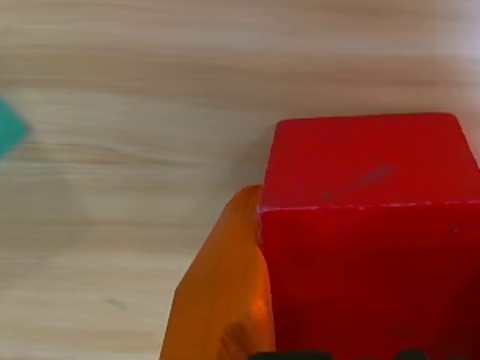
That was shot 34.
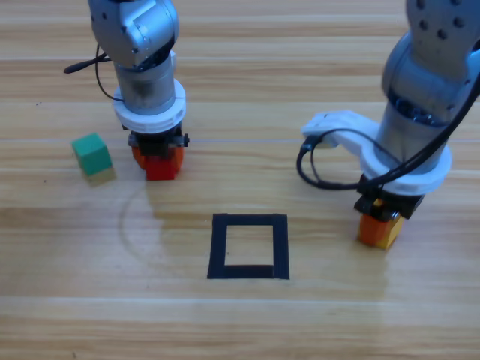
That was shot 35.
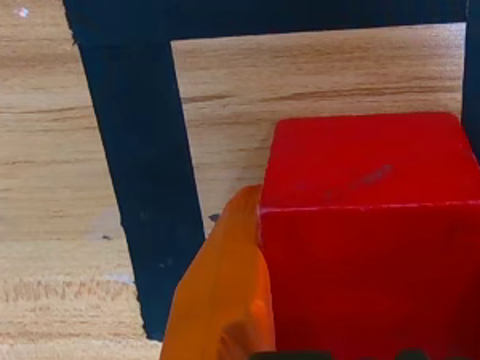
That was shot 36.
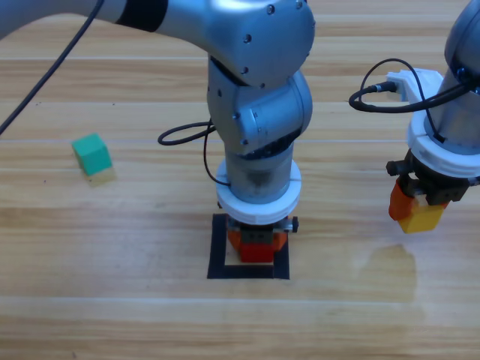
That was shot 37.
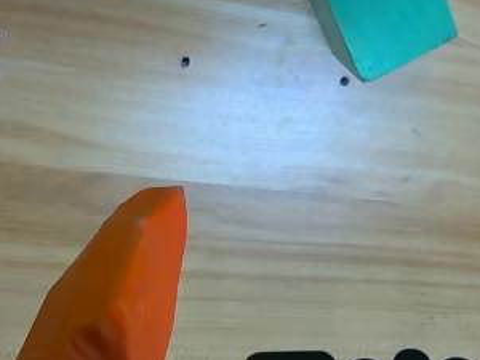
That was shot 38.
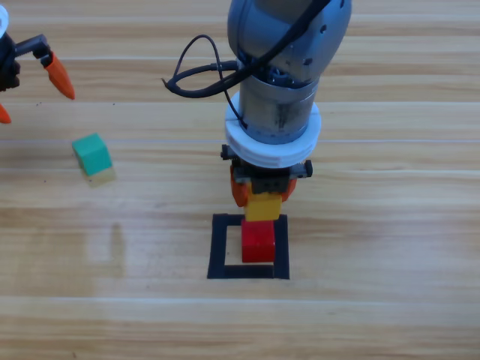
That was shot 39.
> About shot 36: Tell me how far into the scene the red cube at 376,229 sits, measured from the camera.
10.7 cm
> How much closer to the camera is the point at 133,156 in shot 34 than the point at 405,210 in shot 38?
14.2 cm
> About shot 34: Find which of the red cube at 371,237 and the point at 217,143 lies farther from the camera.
The point at 217,143
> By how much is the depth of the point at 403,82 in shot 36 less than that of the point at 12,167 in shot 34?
3.0 cm
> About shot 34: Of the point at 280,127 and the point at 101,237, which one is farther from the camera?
The point at 101,237
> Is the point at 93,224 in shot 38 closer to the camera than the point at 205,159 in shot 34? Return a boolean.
False
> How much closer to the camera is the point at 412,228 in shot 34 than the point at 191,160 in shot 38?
16.9 cm
